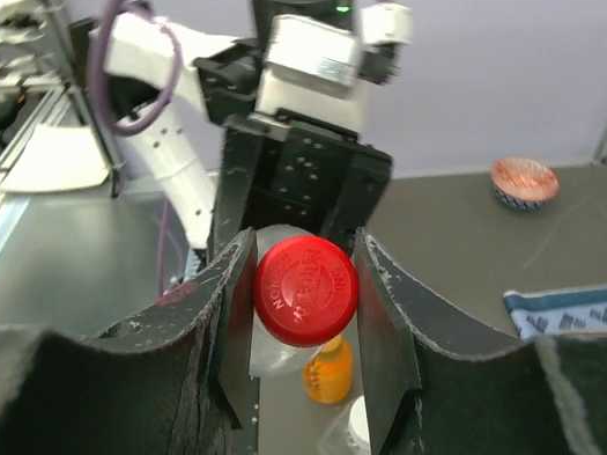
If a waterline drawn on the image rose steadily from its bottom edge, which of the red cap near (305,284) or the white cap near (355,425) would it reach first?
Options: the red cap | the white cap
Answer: the white cap
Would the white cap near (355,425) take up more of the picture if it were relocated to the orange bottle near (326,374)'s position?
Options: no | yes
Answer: no
